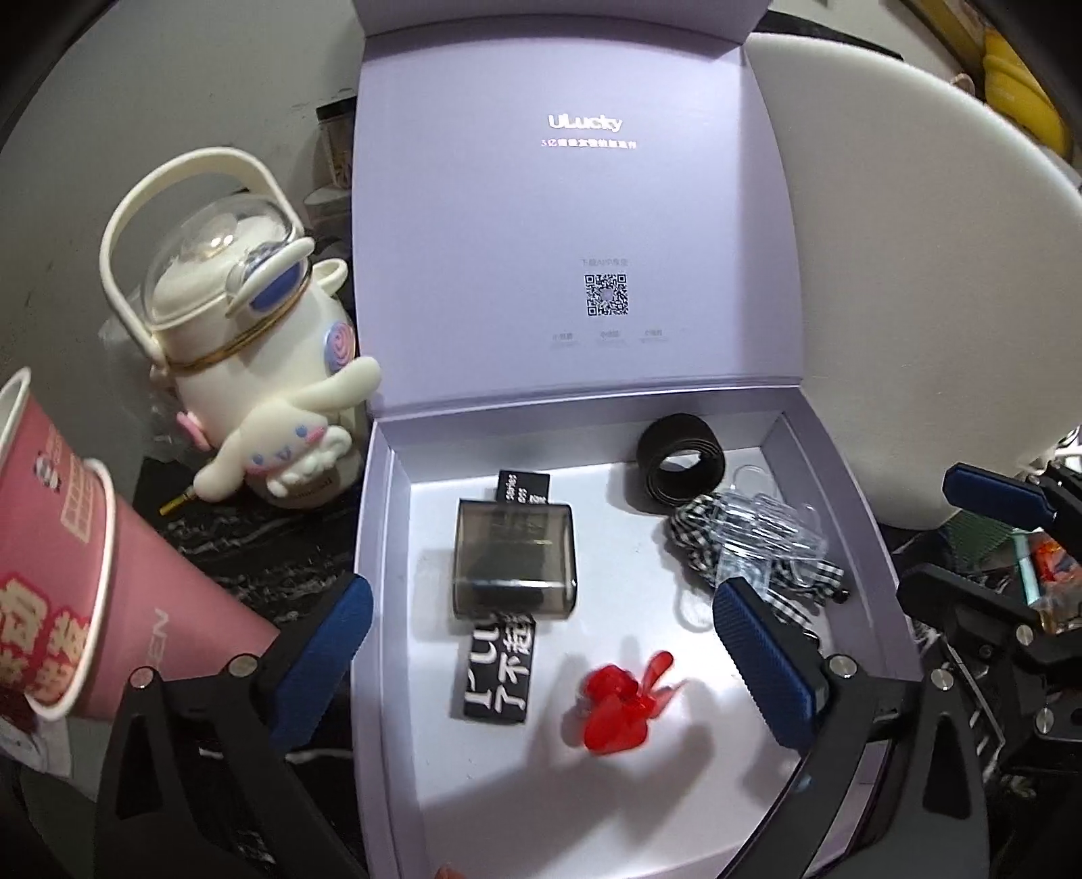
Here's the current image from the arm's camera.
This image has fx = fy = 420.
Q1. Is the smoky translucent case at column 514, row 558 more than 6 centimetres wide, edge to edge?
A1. no

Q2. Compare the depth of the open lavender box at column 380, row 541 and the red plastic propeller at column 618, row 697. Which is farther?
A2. the open lavender box

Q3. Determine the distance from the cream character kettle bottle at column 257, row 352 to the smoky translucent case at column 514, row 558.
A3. ~12.8 centimetres

